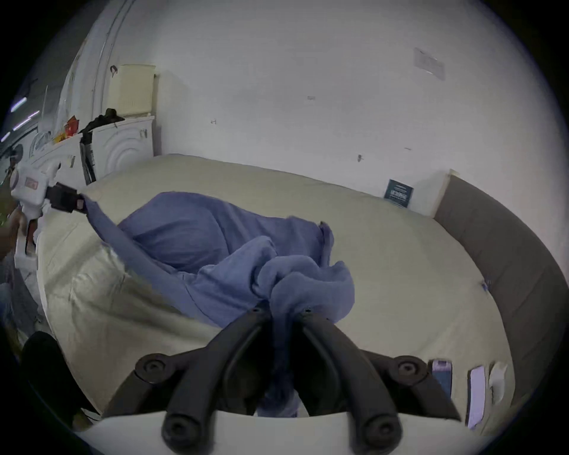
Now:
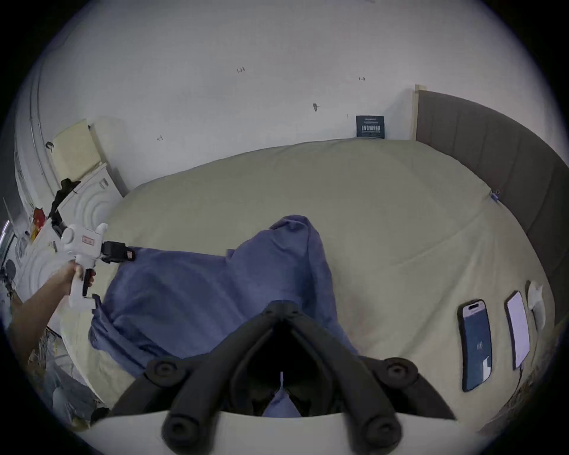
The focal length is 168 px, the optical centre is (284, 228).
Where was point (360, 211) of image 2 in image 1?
[371, 259]
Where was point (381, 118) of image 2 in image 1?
[411, 189]
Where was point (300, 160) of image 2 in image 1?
[331, 199]
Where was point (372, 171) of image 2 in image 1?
[388, 231]
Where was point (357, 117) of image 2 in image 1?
[390, 181]
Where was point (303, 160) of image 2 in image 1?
[333, 200]
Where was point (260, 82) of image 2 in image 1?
[322, 116]
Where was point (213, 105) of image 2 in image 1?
[273, 117]
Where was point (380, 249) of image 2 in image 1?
[379, 294]
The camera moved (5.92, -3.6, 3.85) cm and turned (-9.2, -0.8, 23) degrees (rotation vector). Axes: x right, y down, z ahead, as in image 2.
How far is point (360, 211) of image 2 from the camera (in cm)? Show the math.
In image 1: (371, 259)
Lens distortion: too large to triangulate
Estimated depth ~ 34.1 cm
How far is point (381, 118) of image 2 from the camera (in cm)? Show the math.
In image 1: (411, 189)
Lens distortion: too large to triangulate
Estimated depth ~ 72.0 cm
